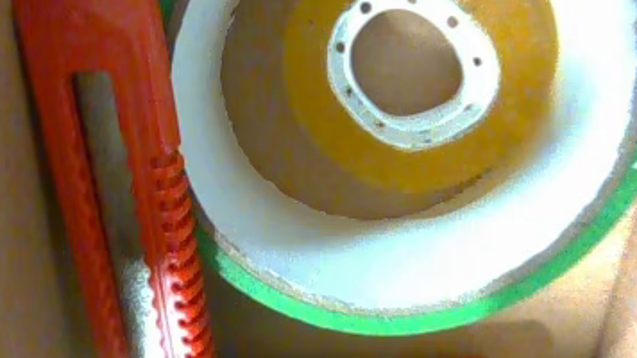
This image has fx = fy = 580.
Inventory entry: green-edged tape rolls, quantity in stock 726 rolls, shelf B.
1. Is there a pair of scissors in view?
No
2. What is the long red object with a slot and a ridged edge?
It looks like a utility knife, or box cutter.
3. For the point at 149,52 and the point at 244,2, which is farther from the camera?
the point at 244,2
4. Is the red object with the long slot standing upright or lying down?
Lying down
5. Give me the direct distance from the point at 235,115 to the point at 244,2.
0.026 m
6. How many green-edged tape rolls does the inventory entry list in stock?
726 rolls
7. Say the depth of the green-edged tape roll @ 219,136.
0.136 m
